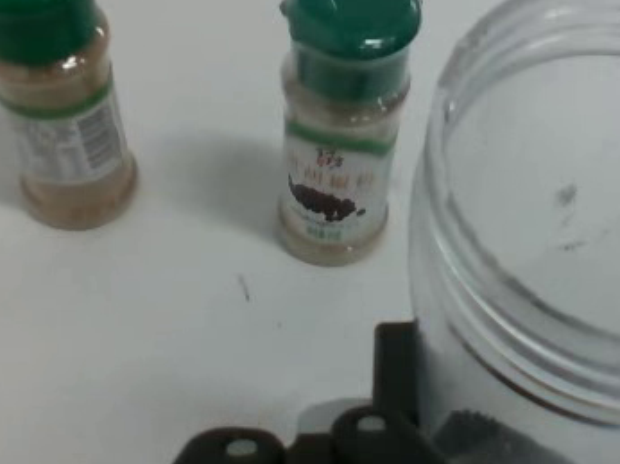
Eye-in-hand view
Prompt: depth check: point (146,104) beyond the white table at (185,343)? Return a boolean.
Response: true

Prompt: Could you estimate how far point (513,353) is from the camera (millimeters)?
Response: 148

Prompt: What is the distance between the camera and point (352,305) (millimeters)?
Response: 357

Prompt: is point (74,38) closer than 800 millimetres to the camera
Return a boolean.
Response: true

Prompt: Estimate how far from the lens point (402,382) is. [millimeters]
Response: 165

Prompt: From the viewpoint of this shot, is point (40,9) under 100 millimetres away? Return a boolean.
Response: false

